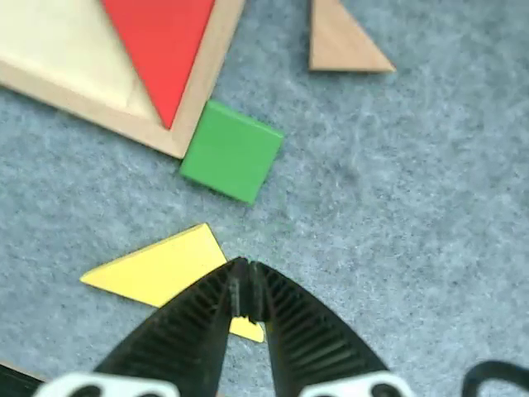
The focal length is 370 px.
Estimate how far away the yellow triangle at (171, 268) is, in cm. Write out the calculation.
Physical span ~ 5.7 cm
Endpoints: (114, 292), (220, 248)
Apparent span = sqrt((220 - 114)**2 + (292 - 248)**2) = 115 px
Distance = focal length * physical span / apparent span = 370 * 5.7 / 115 = 18.3 cm
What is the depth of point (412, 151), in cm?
16.8
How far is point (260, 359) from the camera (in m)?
0.205
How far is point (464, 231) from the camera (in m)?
0.181
